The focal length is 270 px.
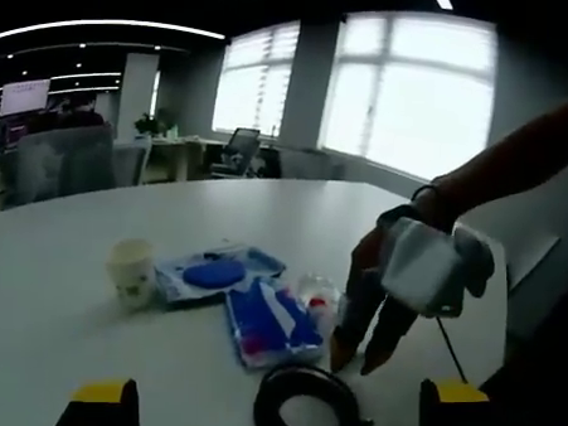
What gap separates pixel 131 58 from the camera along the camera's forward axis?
4205 mm

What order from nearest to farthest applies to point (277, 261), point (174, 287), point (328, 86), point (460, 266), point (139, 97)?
point (460, 266), point (174, 287), point (277, 261), point (328, 86), point (139, 97)

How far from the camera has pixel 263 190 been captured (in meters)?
1.036

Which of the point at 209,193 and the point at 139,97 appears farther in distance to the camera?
the point at 139,97

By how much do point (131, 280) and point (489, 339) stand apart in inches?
23.47

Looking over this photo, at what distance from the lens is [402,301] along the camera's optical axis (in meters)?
0.183

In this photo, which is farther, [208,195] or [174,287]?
[208,195]

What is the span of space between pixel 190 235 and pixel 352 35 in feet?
10.050

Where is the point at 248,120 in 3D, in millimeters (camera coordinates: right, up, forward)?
(-551, 1463, 4000)

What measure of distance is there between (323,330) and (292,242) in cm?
31.7

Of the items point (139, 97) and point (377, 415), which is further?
point (139, 97)

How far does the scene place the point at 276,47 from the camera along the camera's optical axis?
11.290ft

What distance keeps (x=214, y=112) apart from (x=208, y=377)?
5.017 m

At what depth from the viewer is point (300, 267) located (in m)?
0.504

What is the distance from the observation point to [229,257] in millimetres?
480

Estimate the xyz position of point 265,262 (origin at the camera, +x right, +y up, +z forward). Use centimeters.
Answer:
(-3.5, -9.1, 48.3)

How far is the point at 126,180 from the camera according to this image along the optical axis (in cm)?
126.1

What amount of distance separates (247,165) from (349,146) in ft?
3.605

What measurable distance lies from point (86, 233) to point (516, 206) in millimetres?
2440

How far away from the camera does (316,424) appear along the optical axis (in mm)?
202

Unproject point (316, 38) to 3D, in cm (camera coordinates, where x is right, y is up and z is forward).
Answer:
(38.0, 224.6, 285.3)

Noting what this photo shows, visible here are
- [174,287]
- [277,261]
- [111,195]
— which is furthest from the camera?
[111,195]

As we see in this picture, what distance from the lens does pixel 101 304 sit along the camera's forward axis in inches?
12.42
